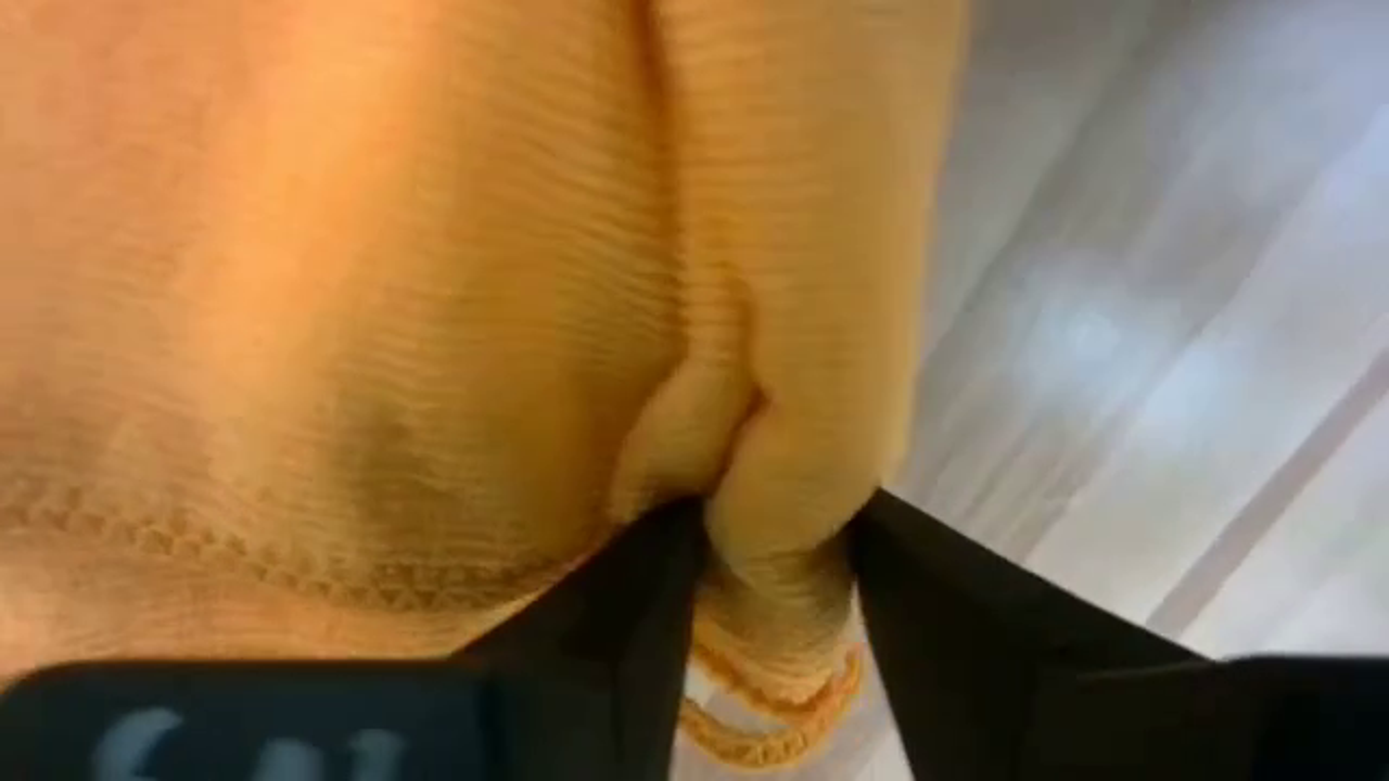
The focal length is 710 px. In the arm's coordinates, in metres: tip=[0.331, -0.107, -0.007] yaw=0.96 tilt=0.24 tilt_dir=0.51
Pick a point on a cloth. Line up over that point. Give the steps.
Cloth: at (465, 259)
Where the gripper would land: (765, 520)
Offset right in the picture ≈ -0.039 m
Offset up in the picture ≈ 0.043 m
Picture right, in the arm's axes = (cos(yaw), sin(yaw)) = (cos(0.96), sin(0.96)) = (0.574, 0.819)
Picture up, in the arm's axes = (-sin(yaw), cos(yaw)) = (-0.819, 0.574)
Move = offset right × picture right + offset up × picture up = -0.039 × (0.574, 0.819) + 0.043 × (-0.819, 0.574) = (-0.058, -0.007) m
Goal = tip + move = (0.331, -0.107) + (-0.058, -0.007) = (0.273, -0.114) m
Distance to move = √((-0.058)² + (-0.007)²) = 0.058 m
Lined up before moving (within 0.02 m)? 0.058 ≥ 0.02, so no
